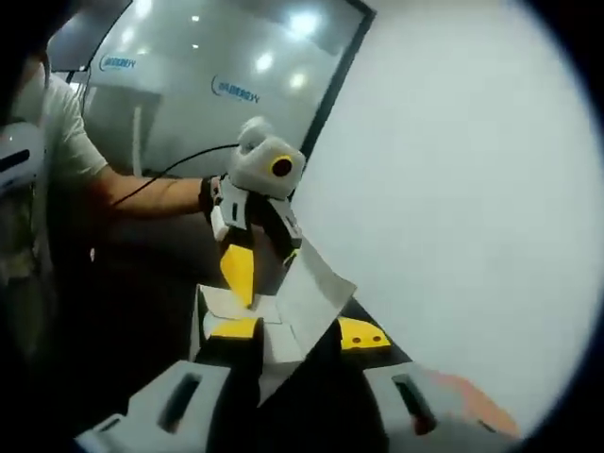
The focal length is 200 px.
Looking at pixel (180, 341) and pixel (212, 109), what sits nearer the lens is pixel (180, 341).
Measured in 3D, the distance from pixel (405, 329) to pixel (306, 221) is 60.4 centimeters.
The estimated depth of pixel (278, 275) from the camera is 54.0 centimeters.
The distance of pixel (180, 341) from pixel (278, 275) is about 34.2 centimeters.
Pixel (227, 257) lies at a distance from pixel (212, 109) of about 82.0 centimeters.
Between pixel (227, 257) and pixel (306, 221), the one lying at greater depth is pixel (306, 221).
